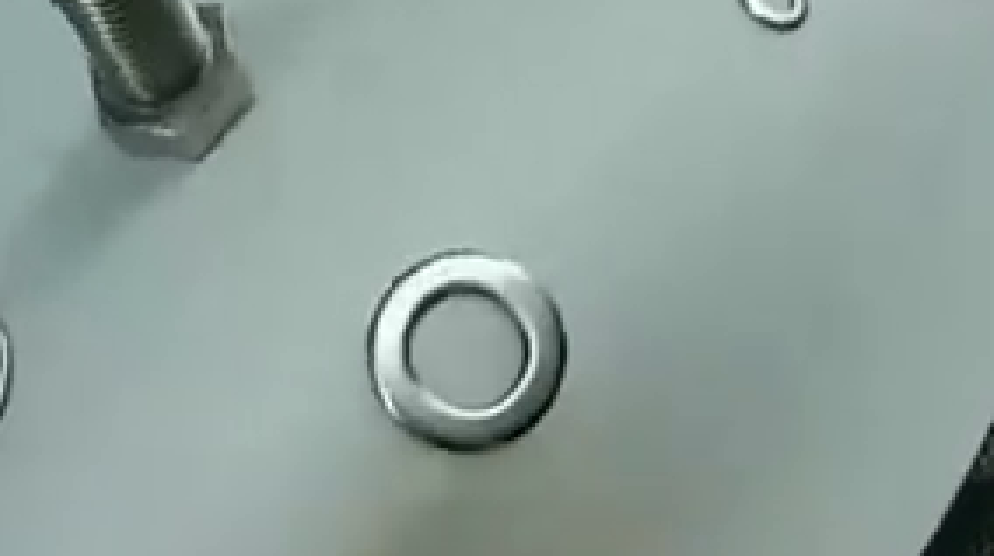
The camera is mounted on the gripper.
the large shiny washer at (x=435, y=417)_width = 4cm
